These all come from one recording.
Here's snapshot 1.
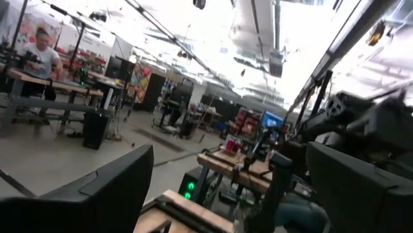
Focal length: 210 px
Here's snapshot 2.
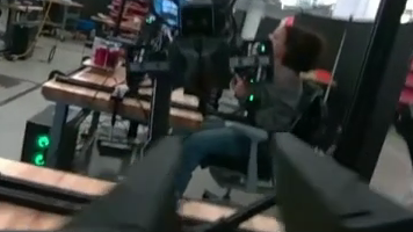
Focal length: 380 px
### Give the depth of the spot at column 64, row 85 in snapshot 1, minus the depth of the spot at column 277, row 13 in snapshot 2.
-1.84 m.

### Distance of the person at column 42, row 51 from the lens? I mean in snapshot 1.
Approximately 2.97 m.

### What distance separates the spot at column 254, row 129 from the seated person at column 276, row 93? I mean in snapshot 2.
Approximately 0.24 m.

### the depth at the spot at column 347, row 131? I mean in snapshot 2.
Approximately 0.75 m.

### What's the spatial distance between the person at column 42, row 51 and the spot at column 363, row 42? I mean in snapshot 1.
Approximately 4.66 m.

